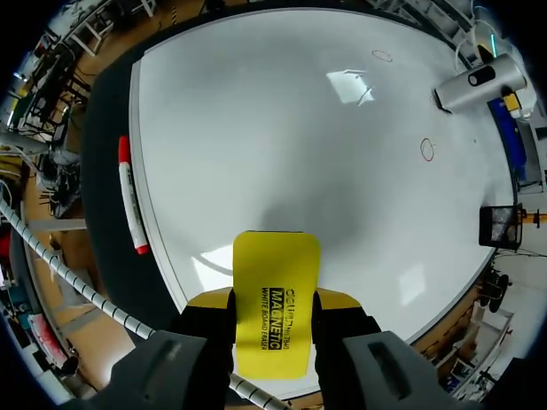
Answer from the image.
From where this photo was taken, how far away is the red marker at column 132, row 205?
6.4 in
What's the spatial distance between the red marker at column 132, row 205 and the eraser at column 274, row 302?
7.1 in
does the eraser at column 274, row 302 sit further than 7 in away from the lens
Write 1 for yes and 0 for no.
0
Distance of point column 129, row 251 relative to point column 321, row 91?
11.2 in
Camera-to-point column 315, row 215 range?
6.7 in
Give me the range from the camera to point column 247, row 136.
6.8 in
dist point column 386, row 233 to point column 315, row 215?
3.3 in
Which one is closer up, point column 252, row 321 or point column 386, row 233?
point column 252, row 321
